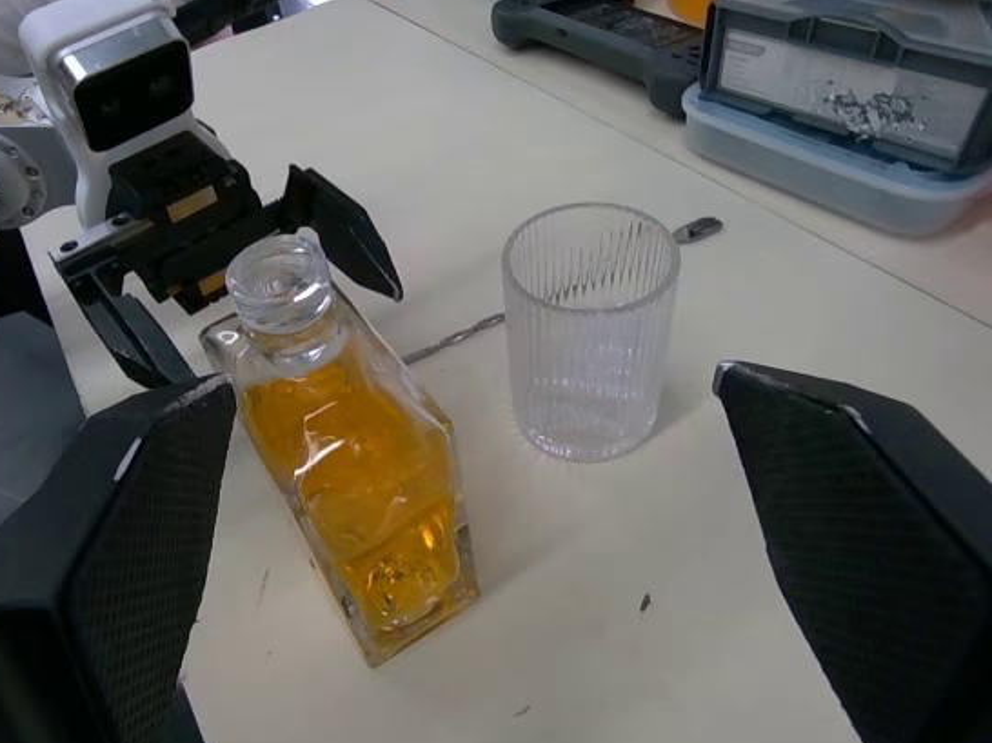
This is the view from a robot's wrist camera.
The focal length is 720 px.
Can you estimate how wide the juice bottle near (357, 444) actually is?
Probably around 5.1 cm.
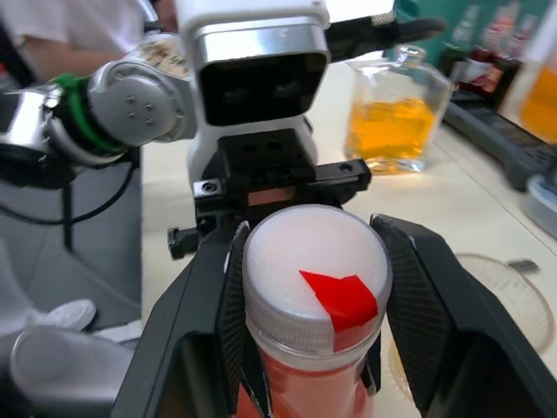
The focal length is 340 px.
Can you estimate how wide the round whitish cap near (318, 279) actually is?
Probably around 3.2 cm.
